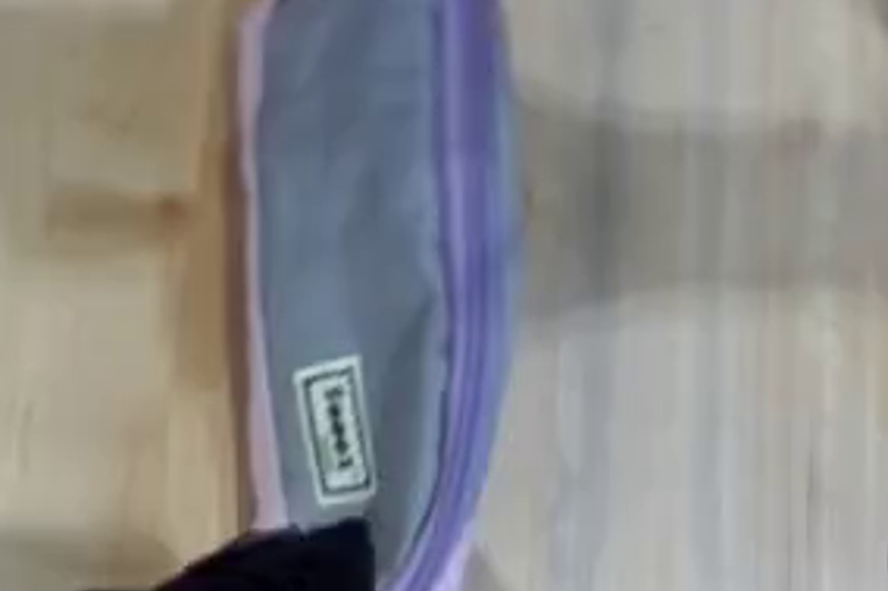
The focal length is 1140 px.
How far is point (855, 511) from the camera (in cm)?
44.8
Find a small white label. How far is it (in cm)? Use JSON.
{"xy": [329, 379], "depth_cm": 31.4}
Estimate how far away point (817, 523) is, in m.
0.440
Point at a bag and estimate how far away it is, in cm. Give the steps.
Location: (376, 76)
Edge pixels: (248, 266), (516, 260)
Size in pixels = sqrt((516 - 248)^2 + (266 - 260)^2) = 268 px
Physical size: about 7.8 cm
Distance = focal length * physical size / size in pixels = 1140 * 7.8 / 268 = 33.2 cm
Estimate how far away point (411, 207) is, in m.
0.305
